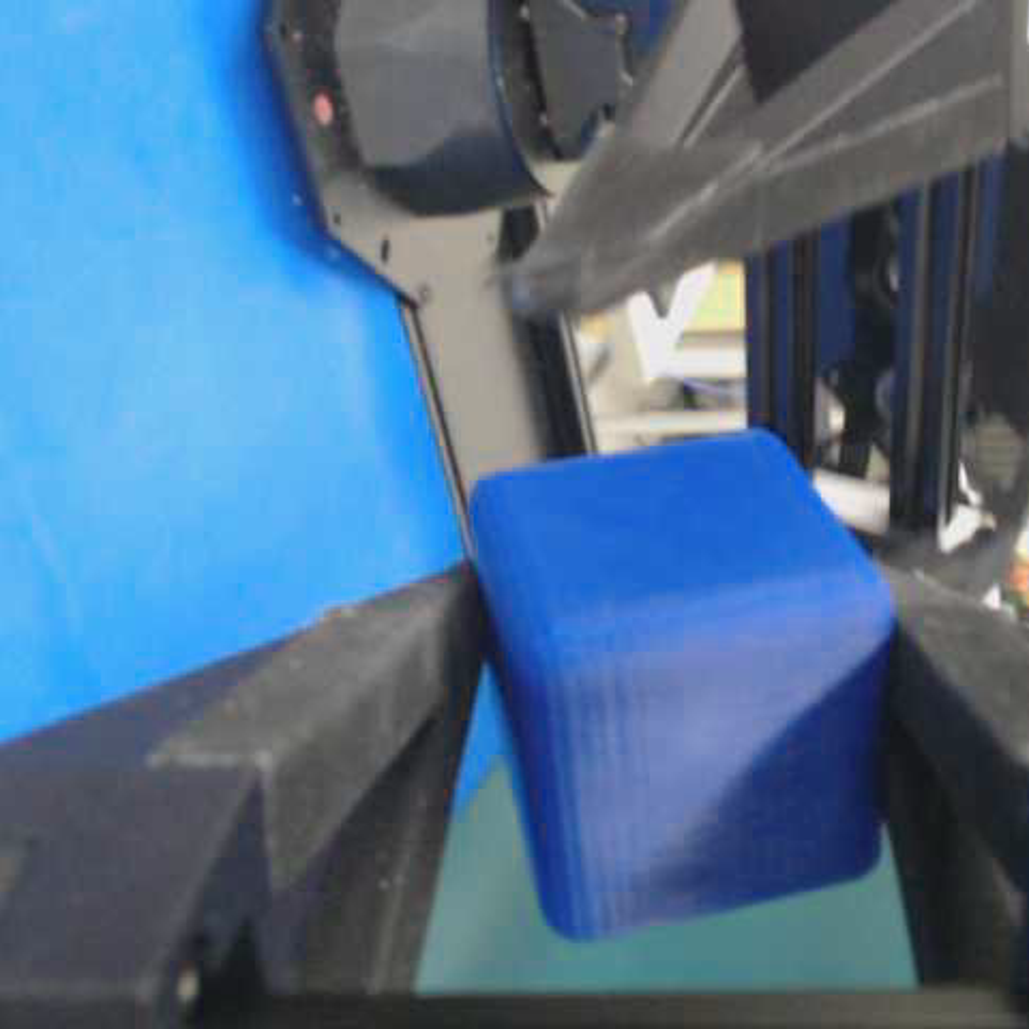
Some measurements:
- the block z-depth: 13.2 centimetres
- required jaw opening for the block: 3.8 centimetres
